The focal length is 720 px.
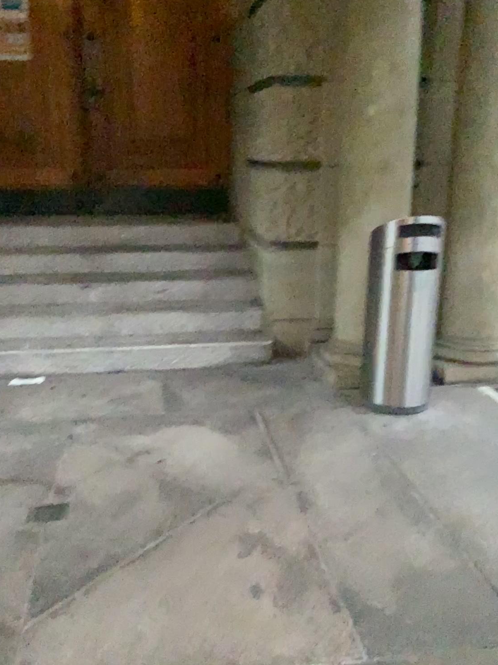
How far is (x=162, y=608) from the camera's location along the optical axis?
2269 millimetres

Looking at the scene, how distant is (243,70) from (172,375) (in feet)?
6.90

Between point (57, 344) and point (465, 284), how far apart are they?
258cm

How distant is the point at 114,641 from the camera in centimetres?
212

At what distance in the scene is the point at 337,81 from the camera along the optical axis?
3.96 metres

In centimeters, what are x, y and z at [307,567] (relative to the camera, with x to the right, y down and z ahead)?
(20, 81, 249)

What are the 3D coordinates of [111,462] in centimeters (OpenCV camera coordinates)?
(-63, 60, 331)

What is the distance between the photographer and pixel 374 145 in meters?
4.00

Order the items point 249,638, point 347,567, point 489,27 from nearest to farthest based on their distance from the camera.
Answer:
point 249,638, point 347,567, point 489,27

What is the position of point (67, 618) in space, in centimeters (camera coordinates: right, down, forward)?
(-56, 88, 223)

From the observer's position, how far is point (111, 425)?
12.3 ft

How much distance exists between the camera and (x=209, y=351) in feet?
15.3

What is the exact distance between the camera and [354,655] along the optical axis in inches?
81.1

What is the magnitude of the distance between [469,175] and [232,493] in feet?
7.86

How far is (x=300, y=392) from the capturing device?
4.29 meters

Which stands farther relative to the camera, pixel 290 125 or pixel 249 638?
pixel 290 125

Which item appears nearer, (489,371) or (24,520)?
(24,520)

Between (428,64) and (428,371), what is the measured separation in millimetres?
1818

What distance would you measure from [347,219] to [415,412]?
3.75 ft

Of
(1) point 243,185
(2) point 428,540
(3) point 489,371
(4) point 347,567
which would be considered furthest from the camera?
(1) point 243,185

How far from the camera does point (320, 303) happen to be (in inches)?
180

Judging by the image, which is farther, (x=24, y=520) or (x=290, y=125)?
(x=290, y=125)

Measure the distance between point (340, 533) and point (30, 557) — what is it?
1133 millimetres
